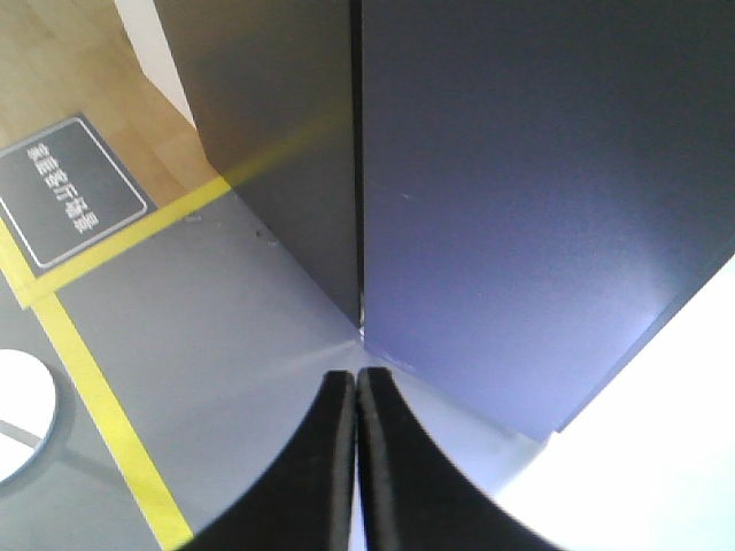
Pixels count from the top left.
[request] Report the depth value at the spot at pixel 656,367. In cm, please. Digits only.
[reply] 116.1
[request] Does the spot at pixel 97,355 or the spot at pixel 91,212 sit farther from the camera?
[reply] spot at pixel 91,212
[request] So how far away from us is the spot at pixel 719,249 in this picture, in cm? Digits only.
[reply] 47.4
[request] Measure how far the spot at pixel 339,279 and the spot at pixel 218,510 are from each other. In cm, please. Digits only.
[reply] 47.2
[request] which one is more distant the spot at pixel 339,279 or the spot at pixel 240,273
[reply] spot at pixel 240,273
[request] Estimate the distance between the camera and the spot at pixel 218,510. In cm, please. Digits only.
[reply] 104.8
